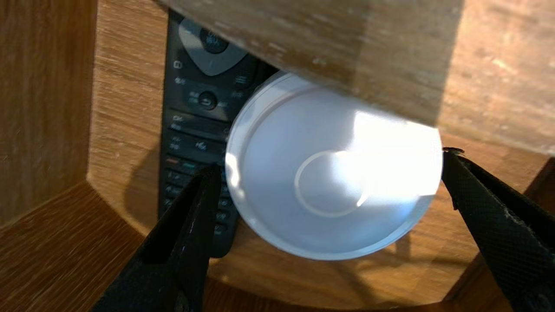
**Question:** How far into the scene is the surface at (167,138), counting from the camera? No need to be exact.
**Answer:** about 0.15 m

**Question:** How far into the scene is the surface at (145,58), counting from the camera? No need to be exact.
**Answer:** about 0.15 m

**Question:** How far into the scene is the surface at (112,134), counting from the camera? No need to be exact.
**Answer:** about 0.17 m

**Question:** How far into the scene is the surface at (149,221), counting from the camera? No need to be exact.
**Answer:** about 0.19 m

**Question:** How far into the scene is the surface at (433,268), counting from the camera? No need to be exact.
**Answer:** about 0.18 m

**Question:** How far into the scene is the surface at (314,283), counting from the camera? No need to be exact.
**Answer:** about 0.20 m

